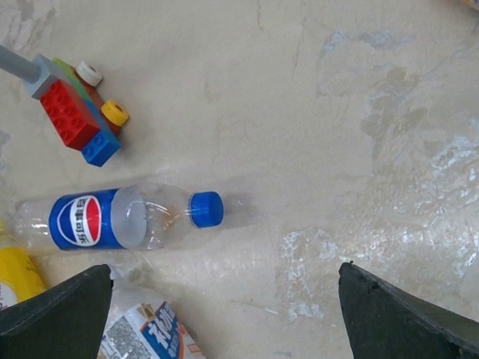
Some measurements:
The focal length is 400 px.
Suppose the picture is mirrored left-to-right. Is the blue cap located at [206, 205] then to the right or left of the yellow bottle located at [12, 283]?
left
If a laser pointer's dot moved from the yellow bottle located at [12, 283] to the blue-labelled bottle located at [139, 216] on a screen displaying this picture, would it travel left or right?
right
If this photo were printed across a two-page spread, which page would the blue-labelled bottle located at [139, 216] be on, right or left?
left
Which of the yellow bottle located at [12, 283] or the blue cap located at [206, 205] leaves more empty space between itself and the bottom of the image?
the blue cap
